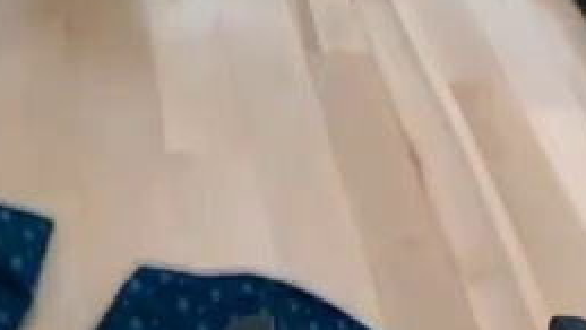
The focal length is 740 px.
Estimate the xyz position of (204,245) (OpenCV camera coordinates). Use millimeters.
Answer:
(-44, 41, 371)

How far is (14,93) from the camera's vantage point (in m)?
0.42

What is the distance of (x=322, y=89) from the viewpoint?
468 mm

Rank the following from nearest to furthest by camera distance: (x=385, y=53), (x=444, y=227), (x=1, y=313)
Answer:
(x=1, y=313) → (x=444, y=227) → (x=385, y=53)

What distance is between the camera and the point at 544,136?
475mm

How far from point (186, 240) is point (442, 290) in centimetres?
13.4

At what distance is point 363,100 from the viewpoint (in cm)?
46.6

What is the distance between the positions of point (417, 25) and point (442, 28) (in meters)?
0.02

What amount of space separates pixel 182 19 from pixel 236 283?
0.21 m

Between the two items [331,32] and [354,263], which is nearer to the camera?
[354,263]

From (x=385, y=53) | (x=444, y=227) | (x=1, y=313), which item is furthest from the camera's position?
(x=385, y=53)

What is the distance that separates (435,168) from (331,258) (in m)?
0.10

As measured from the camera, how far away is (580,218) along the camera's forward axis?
1.414ft

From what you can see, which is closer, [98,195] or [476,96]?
[98,195]

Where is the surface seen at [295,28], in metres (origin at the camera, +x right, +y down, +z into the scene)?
(0.003, -0.090, 0.504)

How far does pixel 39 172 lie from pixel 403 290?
0.20 m

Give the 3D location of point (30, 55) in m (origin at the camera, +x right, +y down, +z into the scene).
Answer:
(-0.150, -0.062, 0.442)

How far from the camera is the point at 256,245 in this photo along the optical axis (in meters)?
0.38

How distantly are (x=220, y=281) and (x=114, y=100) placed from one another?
0.14 meters

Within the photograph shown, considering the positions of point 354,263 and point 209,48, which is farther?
point 209,48

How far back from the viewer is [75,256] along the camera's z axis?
355 millimetres

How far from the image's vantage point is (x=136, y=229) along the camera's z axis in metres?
0.37

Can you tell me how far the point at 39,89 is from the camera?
425 mm
